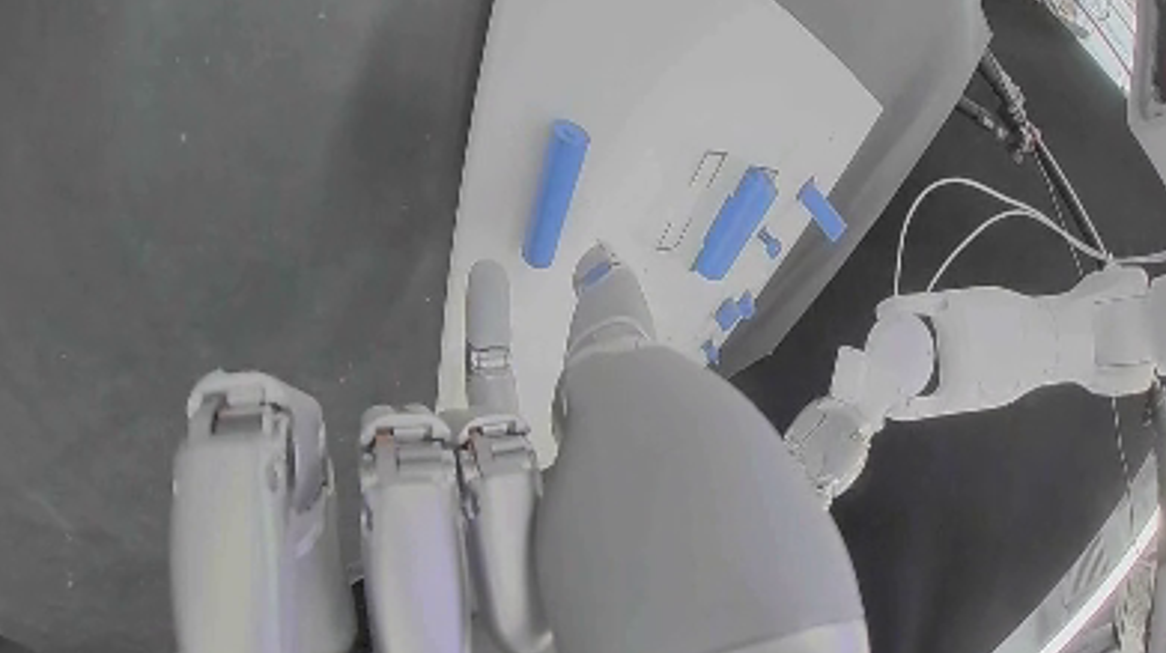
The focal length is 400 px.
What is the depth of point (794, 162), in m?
0.268
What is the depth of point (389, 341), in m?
0.179
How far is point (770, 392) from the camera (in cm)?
96.4
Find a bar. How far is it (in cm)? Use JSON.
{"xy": [559, 192], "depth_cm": 15.3}
